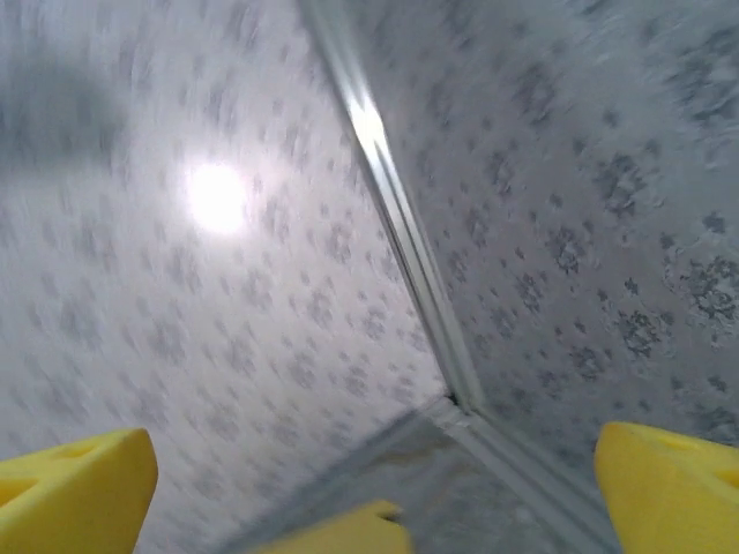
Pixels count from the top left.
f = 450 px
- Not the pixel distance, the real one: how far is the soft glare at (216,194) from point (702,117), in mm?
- ~429 millimetres
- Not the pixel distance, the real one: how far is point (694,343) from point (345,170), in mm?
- ~394 millimetres
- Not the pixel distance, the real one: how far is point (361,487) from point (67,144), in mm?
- ~518 millimetres
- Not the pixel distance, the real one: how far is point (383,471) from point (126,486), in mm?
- ~568 millimetres
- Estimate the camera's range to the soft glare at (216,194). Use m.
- Its depth is about 0.492 metres.
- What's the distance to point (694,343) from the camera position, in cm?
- 30.8 centimetres or so.
